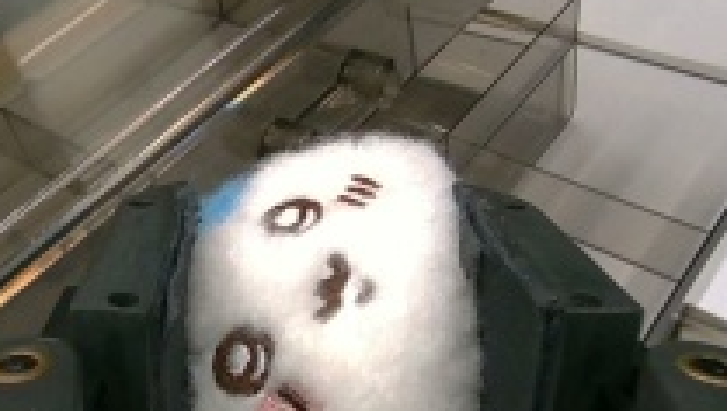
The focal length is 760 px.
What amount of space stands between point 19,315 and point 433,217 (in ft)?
0.206

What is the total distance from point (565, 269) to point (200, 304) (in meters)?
0.040

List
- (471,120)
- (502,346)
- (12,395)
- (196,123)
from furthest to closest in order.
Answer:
(471,120) → (196,123) → (502,346) → (12,395)

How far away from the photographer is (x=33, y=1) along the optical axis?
213 mm

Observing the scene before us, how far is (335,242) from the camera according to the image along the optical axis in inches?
3.44

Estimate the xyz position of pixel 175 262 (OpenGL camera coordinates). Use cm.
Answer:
(-2.2, -0.7, -8.4)

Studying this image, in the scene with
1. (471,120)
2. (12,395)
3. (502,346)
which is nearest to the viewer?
(12,395)

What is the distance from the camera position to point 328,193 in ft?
0.305

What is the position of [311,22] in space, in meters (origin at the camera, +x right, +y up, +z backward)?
(-0.011, 0.036, -0.150)

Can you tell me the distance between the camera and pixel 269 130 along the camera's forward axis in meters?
0.145

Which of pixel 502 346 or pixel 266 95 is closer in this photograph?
pixel 502 346

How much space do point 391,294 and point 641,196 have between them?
179mm

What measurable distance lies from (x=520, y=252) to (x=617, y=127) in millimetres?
197

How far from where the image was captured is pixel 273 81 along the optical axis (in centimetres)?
14.5

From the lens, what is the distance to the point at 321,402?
7.8 centimetres

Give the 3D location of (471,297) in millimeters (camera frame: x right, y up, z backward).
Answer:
(12, -11, -91)

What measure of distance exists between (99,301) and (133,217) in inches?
0.83

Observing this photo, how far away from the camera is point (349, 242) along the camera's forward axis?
0.088 metres

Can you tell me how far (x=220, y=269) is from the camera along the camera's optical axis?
0.086 metres

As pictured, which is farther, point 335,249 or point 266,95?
point 266,95

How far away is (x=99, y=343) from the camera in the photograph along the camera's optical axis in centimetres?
7.1

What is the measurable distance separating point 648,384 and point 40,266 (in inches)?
3.24

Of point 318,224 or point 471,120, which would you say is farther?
point 471,120
